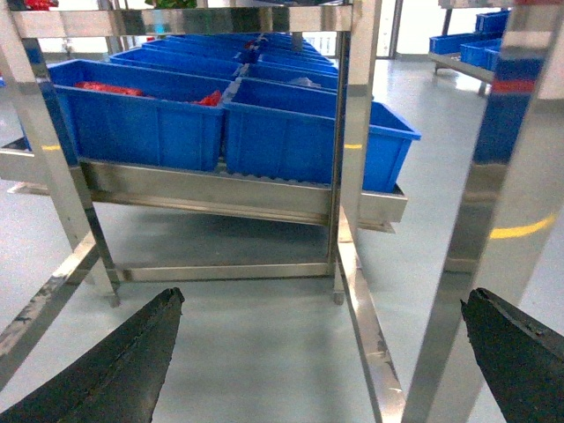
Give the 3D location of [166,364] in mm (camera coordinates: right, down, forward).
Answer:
(-32, 39, 93)

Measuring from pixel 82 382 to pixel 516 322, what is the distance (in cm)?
9.4

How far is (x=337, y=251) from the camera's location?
0.787m

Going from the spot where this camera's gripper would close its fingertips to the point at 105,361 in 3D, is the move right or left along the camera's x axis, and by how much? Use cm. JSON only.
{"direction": "left", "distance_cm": 4.6}

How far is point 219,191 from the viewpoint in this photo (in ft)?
2.813

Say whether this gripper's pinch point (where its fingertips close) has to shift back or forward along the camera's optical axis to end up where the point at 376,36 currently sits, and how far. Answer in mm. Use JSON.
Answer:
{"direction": "forward", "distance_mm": 510}

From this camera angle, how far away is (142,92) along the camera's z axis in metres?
1.064

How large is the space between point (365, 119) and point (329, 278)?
0.474 m

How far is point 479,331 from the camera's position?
9.2 centimetres

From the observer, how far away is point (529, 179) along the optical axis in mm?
177

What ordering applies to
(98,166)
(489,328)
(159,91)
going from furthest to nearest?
(159,91), (98,166), (489,328)

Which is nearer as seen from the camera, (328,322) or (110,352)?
(110,352)

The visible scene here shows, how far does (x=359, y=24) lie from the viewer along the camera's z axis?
0.582 meters

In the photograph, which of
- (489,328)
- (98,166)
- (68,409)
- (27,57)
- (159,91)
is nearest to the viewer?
(68,409)

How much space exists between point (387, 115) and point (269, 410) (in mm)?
846

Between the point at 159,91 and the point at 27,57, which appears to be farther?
the point at 159,91

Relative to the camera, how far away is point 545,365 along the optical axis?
7.1cm

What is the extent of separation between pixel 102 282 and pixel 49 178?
26.2 centimetres

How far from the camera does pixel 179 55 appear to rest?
55.33 inches

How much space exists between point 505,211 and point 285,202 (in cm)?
70.6

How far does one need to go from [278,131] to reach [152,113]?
0.952ft

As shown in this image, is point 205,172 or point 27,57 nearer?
point 27,57

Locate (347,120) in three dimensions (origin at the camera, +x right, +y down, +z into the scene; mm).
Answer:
(113, -187, 664)

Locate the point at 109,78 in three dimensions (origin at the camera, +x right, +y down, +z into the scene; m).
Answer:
(-0.535, -0.423, 1.056)

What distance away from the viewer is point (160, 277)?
922 mm

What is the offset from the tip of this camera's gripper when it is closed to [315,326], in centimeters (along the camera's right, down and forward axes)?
(5.9, 23.4, 73.9)

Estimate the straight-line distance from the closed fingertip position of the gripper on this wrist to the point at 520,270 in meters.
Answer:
0.167
